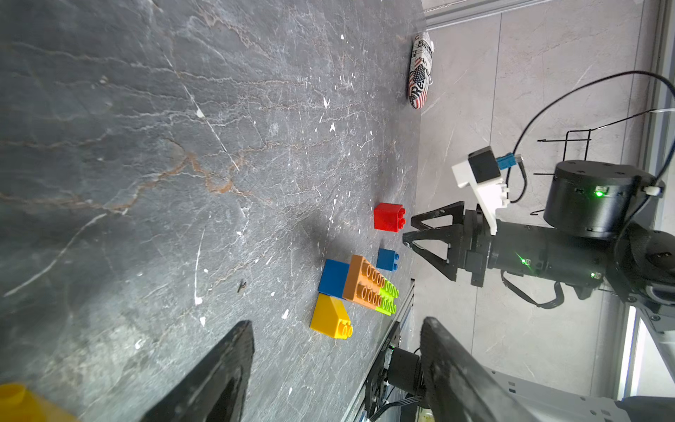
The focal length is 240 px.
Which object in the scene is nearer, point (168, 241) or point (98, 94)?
point (98, 94)

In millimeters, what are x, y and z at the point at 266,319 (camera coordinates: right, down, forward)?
(-51, 82, 175)

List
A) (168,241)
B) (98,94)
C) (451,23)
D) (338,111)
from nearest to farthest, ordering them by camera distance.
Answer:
(98,94)
(168,241)
(338,111)
(451,23)

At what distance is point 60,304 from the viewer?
3.29 inches

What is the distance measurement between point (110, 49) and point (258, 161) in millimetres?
81

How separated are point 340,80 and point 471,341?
2.565ft

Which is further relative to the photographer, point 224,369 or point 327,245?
point 327,245

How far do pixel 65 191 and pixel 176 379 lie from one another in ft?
0.320

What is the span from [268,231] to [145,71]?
0.344ft

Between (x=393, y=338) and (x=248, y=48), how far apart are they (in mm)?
548

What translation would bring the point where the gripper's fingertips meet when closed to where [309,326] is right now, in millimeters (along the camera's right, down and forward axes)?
(-25, 62, 133)

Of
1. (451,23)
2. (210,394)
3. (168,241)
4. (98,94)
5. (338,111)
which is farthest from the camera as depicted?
(451,23)

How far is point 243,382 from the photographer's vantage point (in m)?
0.086

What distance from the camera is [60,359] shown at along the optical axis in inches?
3.33

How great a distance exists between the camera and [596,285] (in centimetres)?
24.9

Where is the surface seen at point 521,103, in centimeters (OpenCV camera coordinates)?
(47.1, -23.3, 59.7)

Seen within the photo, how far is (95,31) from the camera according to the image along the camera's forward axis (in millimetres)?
86

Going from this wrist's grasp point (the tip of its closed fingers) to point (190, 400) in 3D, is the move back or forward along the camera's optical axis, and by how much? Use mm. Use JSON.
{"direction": "back", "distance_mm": 37}

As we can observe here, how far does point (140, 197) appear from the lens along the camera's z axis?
0.333 feet

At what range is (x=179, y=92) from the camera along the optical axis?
0.112 m

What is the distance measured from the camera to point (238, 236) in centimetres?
14.7

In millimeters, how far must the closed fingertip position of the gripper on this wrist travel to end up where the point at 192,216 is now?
90

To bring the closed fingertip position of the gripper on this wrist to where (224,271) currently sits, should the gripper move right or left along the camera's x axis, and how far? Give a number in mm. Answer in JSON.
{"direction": "left", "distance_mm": 66}

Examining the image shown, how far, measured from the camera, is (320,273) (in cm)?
23.8

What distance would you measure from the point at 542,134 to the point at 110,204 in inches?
31.04

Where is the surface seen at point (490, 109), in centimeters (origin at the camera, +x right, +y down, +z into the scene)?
(41.3, -23.0, 63.0)
